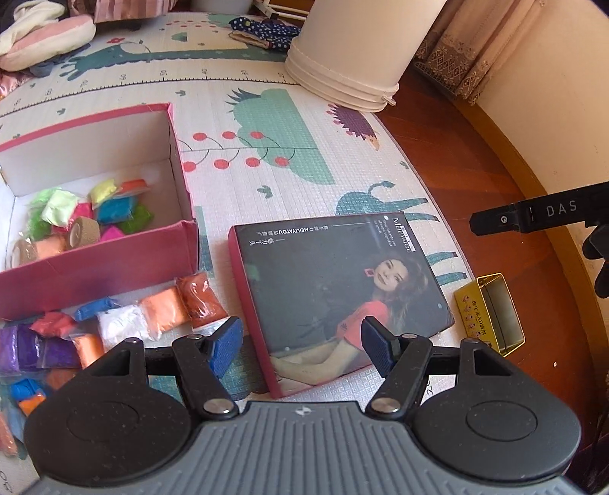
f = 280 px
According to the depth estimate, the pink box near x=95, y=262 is 8.2 inches from the camera.
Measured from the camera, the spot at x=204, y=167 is 16.2 inches away.
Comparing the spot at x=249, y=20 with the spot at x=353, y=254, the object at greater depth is the spot at x=249, y=20.
